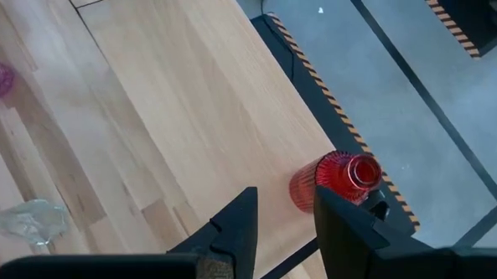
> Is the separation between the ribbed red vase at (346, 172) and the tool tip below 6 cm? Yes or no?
no
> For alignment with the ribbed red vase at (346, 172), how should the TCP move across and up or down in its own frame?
right: 6.1 cm, then down: 4.1 cm
